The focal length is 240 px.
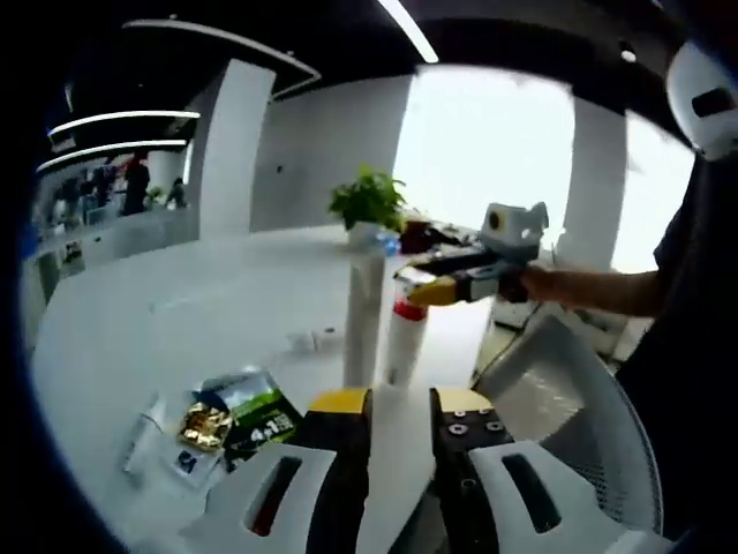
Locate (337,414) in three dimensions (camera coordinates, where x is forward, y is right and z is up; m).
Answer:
(0.085, -0.022, -0.051)

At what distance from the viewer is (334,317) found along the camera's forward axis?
1.573ft

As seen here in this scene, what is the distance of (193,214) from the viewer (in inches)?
76.32

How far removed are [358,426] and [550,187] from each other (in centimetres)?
235.4

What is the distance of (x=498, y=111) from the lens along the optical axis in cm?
172.8

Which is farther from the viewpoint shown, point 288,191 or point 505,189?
point 288,191

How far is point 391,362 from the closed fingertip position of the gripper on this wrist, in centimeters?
18.5

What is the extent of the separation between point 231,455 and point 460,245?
1434 millimetres

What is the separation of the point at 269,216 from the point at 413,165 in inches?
79.46

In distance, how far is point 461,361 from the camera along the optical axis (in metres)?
0.40

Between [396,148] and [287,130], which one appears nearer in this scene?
[396,148]

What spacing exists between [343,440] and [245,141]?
300.2 cm

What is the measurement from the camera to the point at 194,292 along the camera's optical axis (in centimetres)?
43.7

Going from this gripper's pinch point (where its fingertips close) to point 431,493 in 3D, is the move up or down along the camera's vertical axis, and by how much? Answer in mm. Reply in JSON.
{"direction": "down", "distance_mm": 156}

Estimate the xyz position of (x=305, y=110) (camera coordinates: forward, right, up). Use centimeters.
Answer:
(237.0, -112.3, 219.0)

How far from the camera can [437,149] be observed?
81.27 inches

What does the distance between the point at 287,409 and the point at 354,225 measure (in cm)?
84.3

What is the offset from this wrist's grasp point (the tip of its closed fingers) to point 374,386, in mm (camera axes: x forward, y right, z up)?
(195, -25, -91)

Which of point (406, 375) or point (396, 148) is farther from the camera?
point (396, 148)

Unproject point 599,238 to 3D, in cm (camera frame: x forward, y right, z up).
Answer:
(161.5, 186.5, 41.3)

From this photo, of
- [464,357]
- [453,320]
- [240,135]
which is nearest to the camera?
[464,357]

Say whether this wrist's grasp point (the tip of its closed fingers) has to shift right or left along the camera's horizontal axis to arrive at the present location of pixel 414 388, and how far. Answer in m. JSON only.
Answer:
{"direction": "right", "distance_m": 0.032}

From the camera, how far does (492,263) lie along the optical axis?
297 mm

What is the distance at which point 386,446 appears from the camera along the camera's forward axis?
0.23 metres

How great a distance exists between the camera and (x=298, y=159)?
2563 millimetres

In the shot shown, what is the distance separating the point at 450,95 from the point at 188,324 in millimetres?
2634

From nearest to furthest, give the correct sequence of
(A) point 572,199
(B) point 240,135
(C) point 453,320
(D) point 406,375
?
(D) point 406,375, (C) point 453,320, (A) point 572,199, (B) point 240,135
